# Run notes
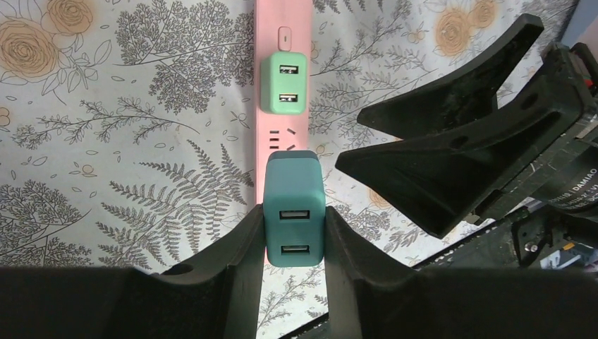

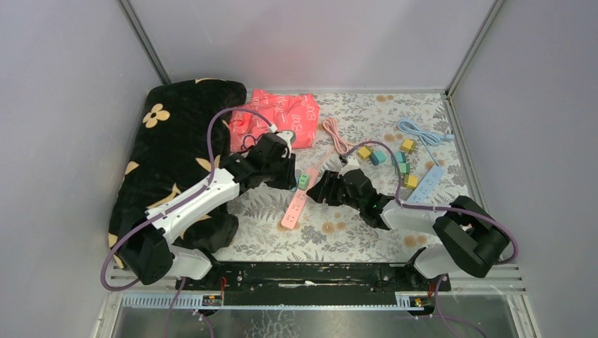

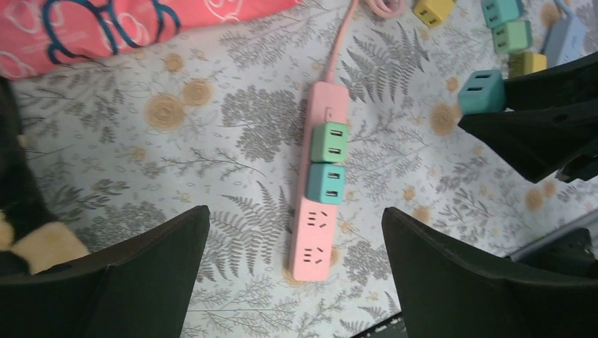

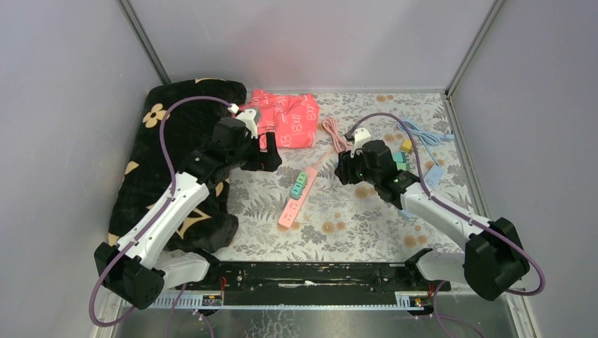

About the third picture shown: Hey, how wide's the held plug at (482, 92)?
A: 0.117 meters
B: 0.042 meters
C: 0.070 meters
B
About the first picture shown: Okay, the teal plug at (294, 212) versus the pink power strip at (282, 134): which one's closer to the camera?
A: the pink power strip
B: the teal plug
B
